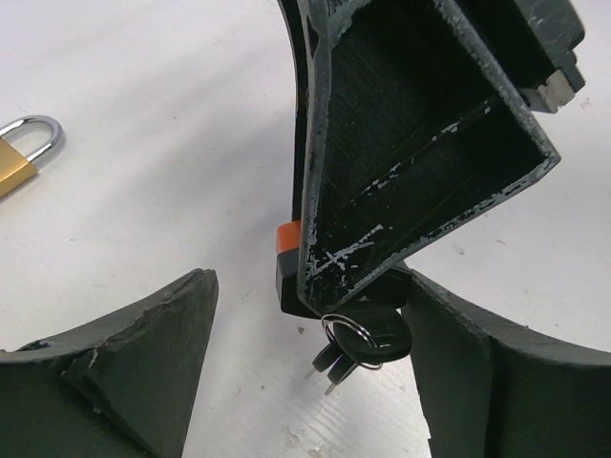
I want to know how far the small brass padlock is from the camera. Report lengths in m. 0.227
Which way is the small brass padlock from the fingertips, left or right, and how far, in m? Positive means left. 0.178
